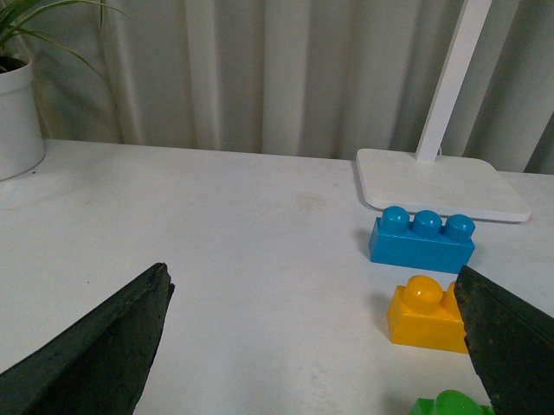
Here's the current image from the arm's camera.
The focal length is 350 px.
As seen in the photo, which lies farther from the camera: the white plant pot located at x=17, y=117 or the yellow block located at x=425, y=316? Use a full sentence.
Of the white plant pot located at x=17, y=117 and the yellow block located at x=425, y=316, the one sitting further away is the white plant pot.
Work out how far the white plant pot located at x=17, y=117 is from the spot at pixel x=345, y=39. Roughly is fine. Use a full sentence.
The Euclidean distance from the white plant pot located at x=17, y=117 to the spot at pixel x=345, y=39 measures 48 cm.
Say the depth of the spot at pixel x=345, y=39. Roughly is fine. Use a full sentence.
From the lens, the spot at pixel x=345, y=39 is about 54 cm away.
is the spot at pixel x=288, y=361 further away than 12 cm from cam
Reply YES or NO.
YES
depth from camera for the spot at pixel x=201, y=398
Roughly is fine. Answer in a sentence.
The camera's distance to the spot at pixel x=201, y=398 comes out to 24 cm.
Who's closer to the camera, the spot at pixel x=227, y=51 or the spot at pixel x=34, y=268? Use a full sentence.
Comparing the spot at pixel x=227, y=51 with the spot at pixel x=34, y=268, the nearer to the camera is the spot at pixel x=34, y=268.
